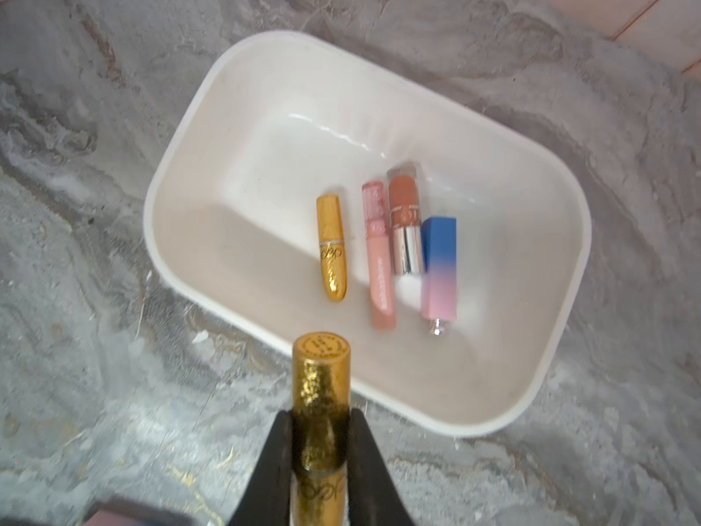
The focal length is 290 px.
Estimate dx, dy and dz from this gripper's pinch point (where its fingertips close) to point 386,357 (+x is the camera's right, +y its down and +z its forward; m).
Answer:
(0.035, 0.019, 0.137)

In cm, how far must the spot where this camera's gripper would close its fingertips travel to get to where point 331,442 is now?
1.3

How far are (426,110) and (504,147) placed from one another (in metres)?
0.054

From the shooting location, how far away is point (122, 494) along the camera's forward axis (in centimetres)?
20.5

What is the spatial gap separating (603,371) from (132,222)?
388mm

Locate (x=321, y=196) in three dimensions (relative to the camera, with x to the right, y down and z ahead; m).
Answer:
(-0.025, -0.051, 0.239)

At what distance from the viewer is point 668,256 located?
263 mm

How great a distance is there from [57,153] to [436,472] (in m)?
0.387

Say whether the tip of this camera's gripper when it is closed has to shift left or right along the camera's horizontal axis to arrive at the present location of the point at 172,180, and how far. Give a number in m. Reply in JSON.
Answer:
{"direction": "left", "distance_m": 0.101}

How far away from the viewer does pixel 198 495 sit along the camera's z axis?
0.211m

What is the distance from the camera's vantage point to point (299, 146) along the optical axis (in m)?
0.240

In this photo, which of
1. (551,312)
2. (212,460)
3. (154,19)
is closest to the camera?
(551,312)

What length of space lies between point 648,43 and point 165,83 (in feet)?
1.395

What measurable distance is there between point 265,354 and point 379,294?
99 mm

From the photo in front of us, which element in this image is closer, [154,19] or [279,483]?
[279,483]

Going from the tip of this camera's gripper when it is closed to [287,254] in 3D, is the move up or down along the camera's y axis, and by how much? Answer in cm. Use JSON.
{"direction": "up", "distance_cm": 5.6}

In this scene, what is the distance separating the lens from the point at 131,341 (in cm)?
21.5

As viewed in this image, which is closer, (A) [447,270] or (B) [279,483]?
(B) [279,483]

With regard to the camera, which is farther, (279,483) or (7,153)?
(7,153)

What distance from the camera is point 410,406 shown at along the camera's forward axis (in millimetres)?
167

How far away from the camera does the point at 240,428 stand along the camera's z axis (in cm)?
21.8

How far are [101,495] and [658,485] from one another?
41.5cm

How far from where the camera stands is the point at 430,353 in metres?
0.235

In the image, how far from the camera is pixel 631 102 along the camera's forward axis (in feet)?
0.903

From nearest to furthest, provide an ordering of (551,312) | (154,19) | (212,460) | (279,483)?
(279,483) < (551,312) < (212,460) < (154,19)

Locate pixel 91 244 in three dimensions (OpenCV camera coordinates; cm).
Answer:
(-21.1, -1.4, 21.8)

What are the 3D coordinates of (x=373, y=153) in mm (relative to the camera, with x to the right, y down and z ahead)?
(18, -84, 244)
